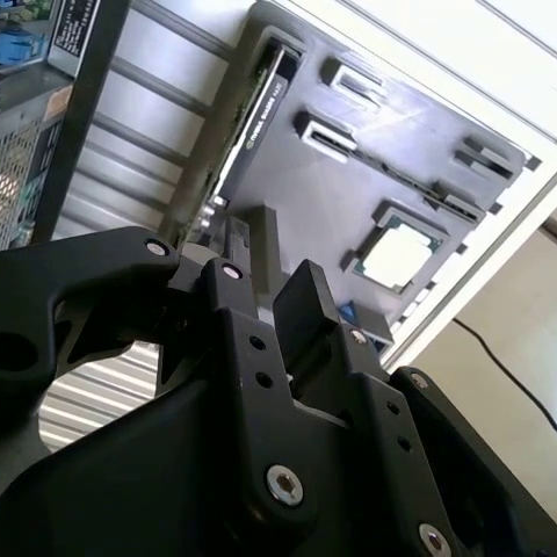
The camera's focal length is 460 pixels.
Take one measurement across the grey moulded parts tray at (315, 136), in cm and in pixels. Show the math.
Real size ≈ 21.4 cm
Opposite edges: (208, 117), (473, 227)
Size in the image = √((473 - 208)² + (227 - 117)²) = 287 px
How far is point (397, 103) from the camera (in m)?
0.303
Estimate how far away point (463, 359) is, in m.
1.540
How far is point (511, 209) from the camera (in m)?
0.350
